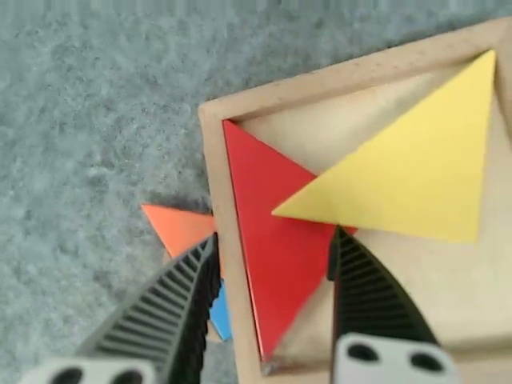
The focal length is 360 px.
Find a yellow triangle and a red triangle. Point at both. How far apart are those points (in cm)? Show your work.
Yellow triangle: pixel (416, 177), depth ~ 13.7 cm
Red triangle: pixel (272, 256), depth ~ 14.7 cm
Gap in the image plane ~ 6.2 cm
Depth gap = 14.7 - 13.7 = 1.0 cm
Straight-line distance = sqrt(gap in the image plane**2 + depth gap**2) = sqrt(6.2**2 + 1.0**2) = 6.3 cm
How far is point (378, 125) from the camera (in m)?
0.15
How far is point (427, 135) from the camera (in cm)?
13.6
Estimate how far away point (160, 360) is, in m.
0.07
